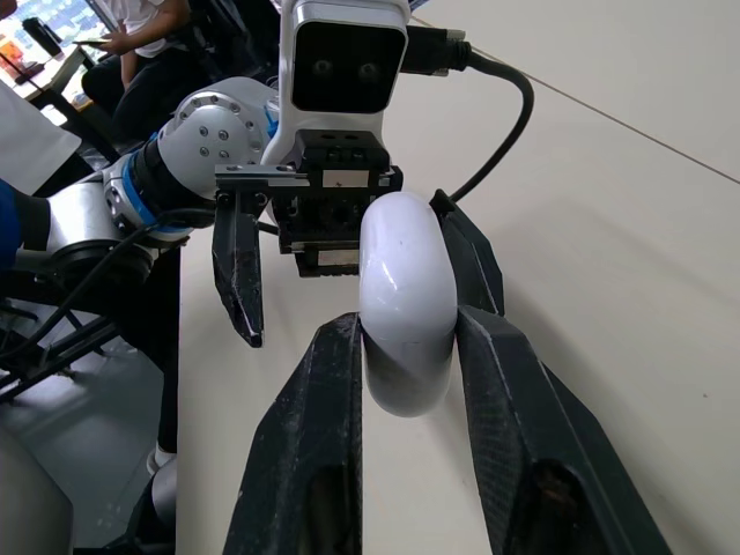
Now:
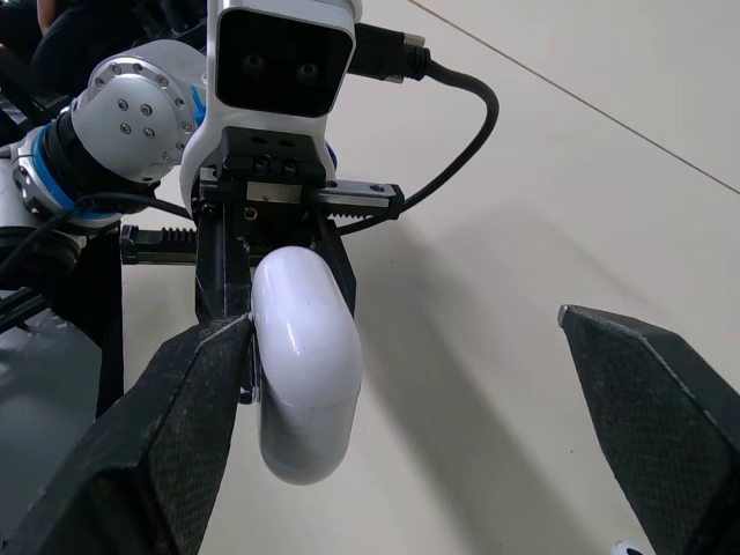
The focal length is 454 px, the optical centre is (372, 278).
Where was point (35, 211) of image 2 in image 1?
[121, 225]
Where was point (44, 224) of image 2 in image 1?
[127, 238]
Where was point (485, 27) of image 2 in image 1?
[525, 43]
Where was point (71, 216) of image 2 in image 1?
[151, 230]
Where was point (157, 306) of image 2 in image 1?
[220, 312]
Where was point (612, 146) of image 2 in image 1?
[658, 143]
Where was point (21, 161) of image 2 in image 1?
[112, 182]
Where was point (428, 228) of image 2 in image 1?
hidden
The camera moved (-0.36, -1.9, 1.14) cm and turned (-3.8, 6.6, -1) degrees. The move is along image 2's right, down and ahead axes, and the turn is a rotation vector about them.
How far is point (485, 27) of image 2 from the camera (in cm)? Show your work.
Same point in image 1: (525, 43)
Lens distortion: small
Without the rotation = (525, 43) rotated by (3.8, -6.6, 1) degrees = (477, 14)
Parallax in y = 14 - 27 = -13 px
Pixels from centre = 14 - 278 = -264 px
Depth = (focal length * move down - pixels from centre * move ahead) / parallax = (454 * (-1.9) - (-264) * 1.14) / (-13) = (-862.6 - (-300.96)) / (-13) = -561.64 / (-13) = 43.2 cm
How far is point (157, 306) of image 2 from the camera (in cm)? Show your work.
Same point in image 1: (220, 312)
Lens distortion: small
Without the rotation = (220, 312) rotated by (3.8, -6.6, 1) degrees = (159, 279)
Parallax in y = 279 - 306 = -27 px
Pixels from centre = 279 - 278 = 1 px
Depth = (focal length * move down - pixels from centre * move ahead) / parallax = (454 * (-1.9) - 1 * 1.14) / (-27) = (-862.6 - 1.14) / (-27) = -863.74 / (-27) = 32.0 cm
